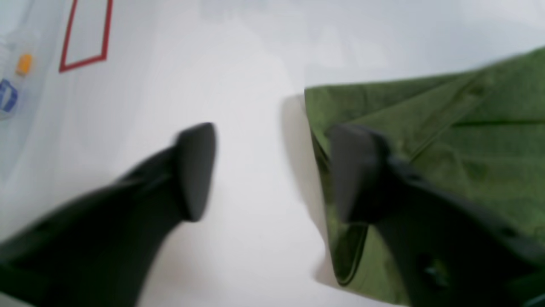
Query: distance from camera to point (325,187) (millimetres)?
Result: 201 millimetres
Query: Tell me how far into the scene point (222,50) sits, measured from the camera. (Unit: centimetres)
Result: 27.2 centimetres
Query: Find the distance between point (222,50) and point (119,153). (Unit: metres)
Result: 0.178 metres
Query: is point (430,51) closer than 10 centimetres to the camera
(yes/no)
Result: no
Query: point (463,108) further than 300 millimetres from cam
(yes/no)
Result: no
